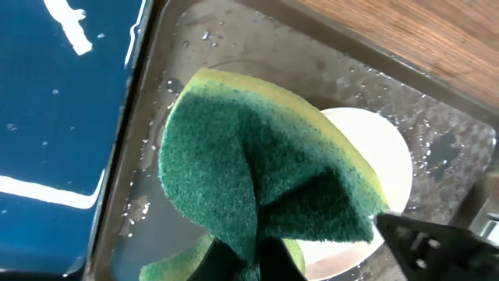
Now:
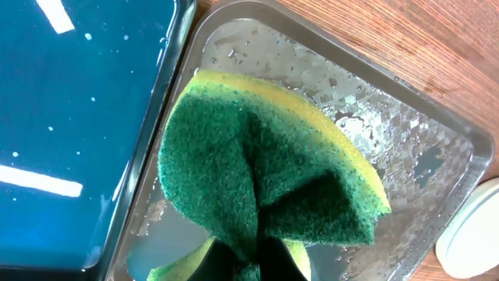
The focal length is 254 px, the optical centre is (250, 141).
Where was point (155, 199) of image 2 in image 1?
[135, 195]
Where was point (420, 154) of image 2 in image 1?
[431, 142]
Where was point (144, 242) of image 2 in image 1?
[128, 241]
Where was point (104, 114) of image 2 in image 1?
[76, 104]
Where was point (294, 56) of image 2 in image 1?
[275, 36]
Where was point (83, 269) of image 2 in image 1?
[66, 274]
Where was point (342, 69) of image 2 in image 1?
[330, 49]
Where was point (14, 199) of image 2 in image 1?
out of view
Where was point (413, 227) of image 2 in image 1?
hidden
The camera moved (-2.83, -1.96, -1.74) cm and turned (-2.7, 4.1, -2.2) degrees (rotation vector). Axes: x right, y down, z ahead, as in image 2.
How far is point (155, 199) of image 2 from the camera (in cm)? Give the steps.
Same point in image 1: (135, 195)
Lens distortion: small
With the camera's turn undone = (135, 195) rotated by (2.7, -4.1, 2.2) degrees = (112, 179)
Shift in x = 112 - 155 = -43 px
Pixels from centre = 112 - 250 = -138 px
Depth = (focal length * move right - pixels from centre * move ahead) / shift = (254 * (-2.83) - (-138) * (-1.74)) / (-43) = (-718.82 - 240.12) / (-43) = -958.94 / (-43) = 22.3 cm
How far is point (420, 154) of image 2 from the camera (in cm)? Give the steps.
Same point in image 1: (431, 142)
Lens distortion: small
With the camera's turn undone = (431, 142) rotated by (2.7, -4.1, 2.2) degrees = (405, 137)
Shift in y = 137 - 154 = -17 px
Pixels from centre = 137 - 141 = -4 px
Depth = (focal length * move down - pixels from centre * move ahead) / shift = (254 * (-1.96) - (-4) * (-1.74)) / (-17) = (-497.84 - 6.96) / (-17) = -504.8 / (-17) = 29.7 cm
